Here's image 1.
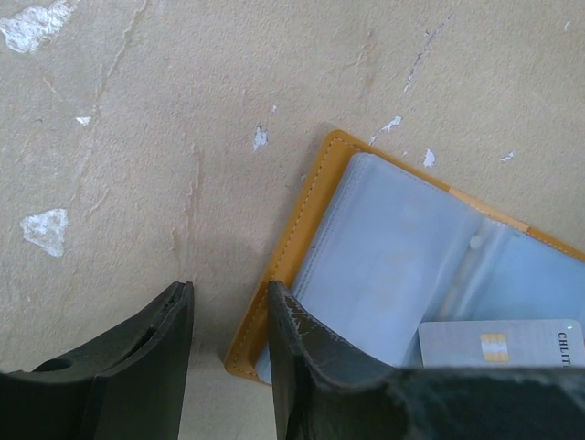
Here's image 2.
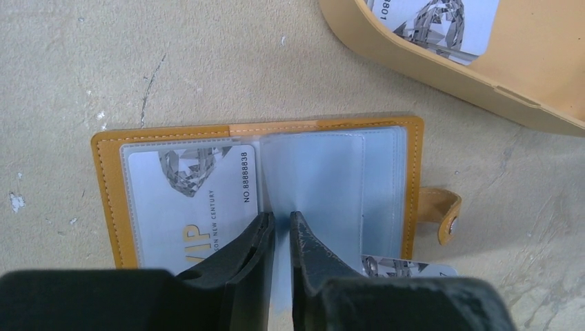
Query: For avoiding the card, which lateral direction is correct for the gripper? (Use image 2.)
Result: right
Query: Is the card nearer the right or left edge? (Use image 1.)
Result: right
